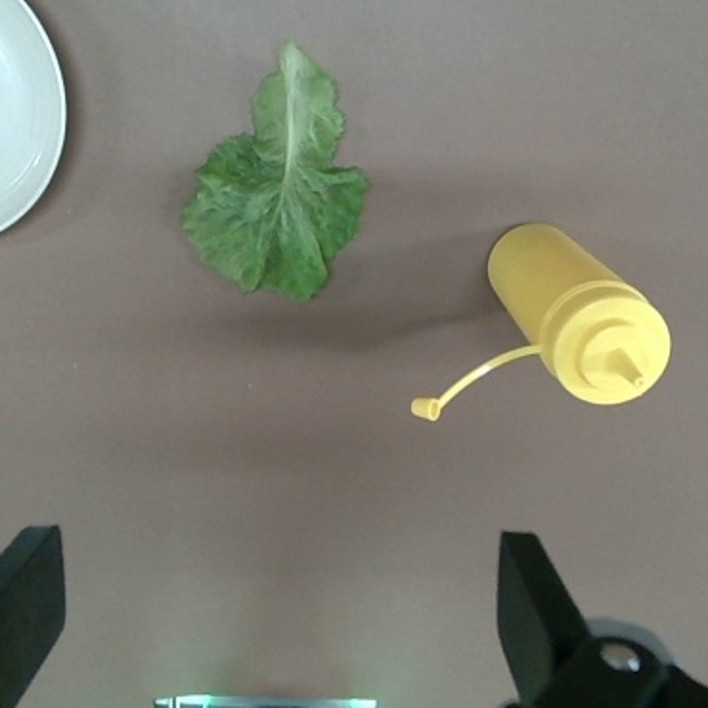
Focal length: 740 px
To set a cup at the far left of the pair in the image, next to which object should it go, the green lettuce leaf or the yellow bottle at pixel (597, 335)?
Answer:
the green lettuce leaf
If the picture were mirrored top-to-bottom, would the green lettuce leaf then sit nearer the top edge than the yellow bottle at pixel (597, 335)?
Answer:
no
Would a leftward swipe starting at the yellow bottle at pixel (597, 335), as seen by the camera, head toward the green lettuce leaf?
Answer:
yes
